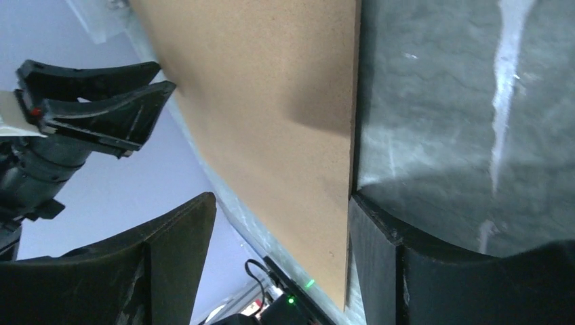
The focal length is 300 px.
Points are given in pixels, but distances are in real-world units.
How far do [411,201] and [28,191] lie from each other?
1.228 feet

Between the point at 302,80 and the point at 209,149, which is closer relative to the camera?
the point at 302,80

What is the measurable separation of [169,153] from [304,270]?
366mm

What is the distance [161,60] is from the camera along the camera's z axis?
0.340 m

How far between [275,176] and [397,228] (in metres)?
0.148

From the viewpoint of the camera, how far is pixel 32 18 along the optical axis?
391mm

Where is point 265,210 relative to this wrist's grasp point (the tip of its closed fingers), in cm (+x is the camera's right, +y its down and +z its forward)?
(-2.5, 3.6, 17.6)

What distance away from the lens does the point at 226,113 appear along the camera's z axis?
245 millimetres

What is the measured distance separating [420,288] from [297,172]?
13.1cm

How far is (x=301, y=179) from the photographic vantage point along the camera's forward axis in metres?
0.192

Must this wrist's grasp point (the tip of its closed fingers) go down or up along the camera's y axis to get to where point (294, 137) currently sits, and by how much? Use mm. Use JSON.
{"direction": "up", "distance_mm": 32}

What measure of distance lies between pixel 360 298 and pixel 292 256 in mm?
139

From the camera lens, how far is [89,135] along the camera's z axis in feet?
0.964

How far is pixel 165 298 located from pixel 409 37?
0.105m

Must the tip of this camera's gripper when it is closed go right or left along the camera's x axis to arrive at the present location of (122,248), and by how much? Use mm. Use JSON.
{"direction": "left", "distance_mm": 39}

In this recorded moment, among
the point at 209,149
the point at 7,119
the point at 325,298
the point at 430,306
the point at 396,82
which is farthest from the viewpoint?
the point at 209,149

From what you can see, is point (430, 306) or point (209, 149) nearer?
point (430, 306)

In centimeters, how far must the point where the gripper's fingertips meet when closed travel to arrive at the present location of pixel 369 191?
4.3

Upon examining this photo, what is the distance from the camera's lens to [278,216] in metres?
0.293

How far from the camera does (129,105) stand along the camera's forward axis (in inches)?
11.86

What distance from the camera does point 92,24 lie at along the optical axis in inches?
13.90

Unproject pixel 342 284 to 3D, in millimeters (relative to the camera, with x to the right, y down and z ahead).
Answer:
(41, 101, 241)

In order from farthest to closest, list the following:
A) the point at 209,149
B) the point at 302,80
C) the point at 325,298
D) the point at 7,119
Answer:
the point at 209,149 → the point at 325,298 → the point at 7,119 → the point at 302,80

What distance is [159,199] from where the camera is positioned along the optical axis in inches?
22.83

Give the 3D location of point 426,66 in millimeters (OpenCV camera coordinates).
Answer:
(36, -25, 78)

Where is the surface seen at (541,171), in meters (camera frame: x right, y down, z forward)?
(0.061, 0.003, 0.072)
